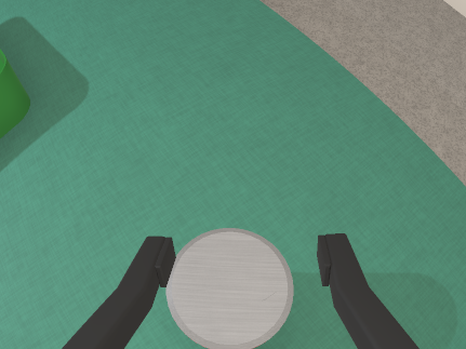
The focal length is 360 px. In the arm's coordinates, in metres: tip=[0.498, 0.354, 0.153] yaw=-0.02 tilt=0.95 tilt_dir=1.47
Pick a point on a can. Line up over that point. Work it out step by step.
Can: at (229, 290)
Spot straight below the gripper: (240, 288)
Error right in the image ≈ -0.006 m
Error up in the image ≈ -0.001 m
Image right, in the arm's axes = (cos(yaw), sin(yaw)) = (cos(-0.02), sin(-0.02)) = (1.000, -0.020)
Image up, in the arm's axes = (-sin(yaw), cos(yaw)) = (0.020, 1.000)
Move = error right × image right + error up × image up = -0.006 × (1.000, -0.020) + (-0.001) × (0.020, 1.000) = (-0.006, -0.001) m
Target = tip + move = (0.498, 0.354) + (-0.006, -0.001) = (0.492, 0.353) m
Distance to move = √((-0.006)² + (-0.001)²) = 0.006 m
Already lined up (within 0.02 m)? 0.006 < 0.02, so yes
